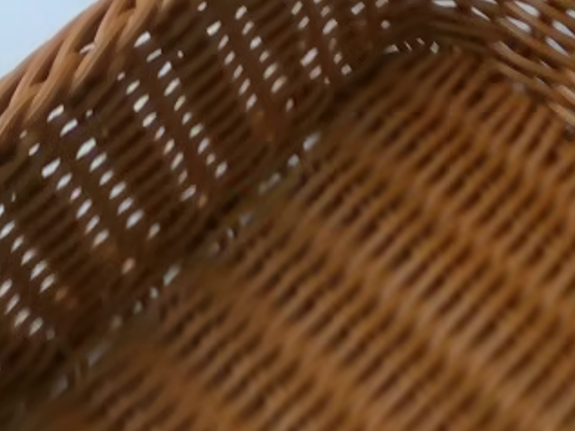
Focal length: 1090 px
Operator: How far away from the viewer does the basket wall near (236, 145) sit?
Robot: approximately 26.0 centimeters
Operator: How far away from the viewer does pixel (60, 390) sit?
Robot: approximately 24.7 centimeters
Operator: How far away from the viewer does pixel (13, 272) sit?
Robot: approximately 22.5 centimeters
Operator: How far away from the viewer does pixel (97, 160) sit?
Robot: approximately 22.8 centimeters
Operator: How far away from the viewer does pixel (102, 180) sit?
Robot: approximately 23.1 centimeters
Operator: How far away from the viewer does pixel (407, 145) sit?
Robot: approximately 27.8 centimeters
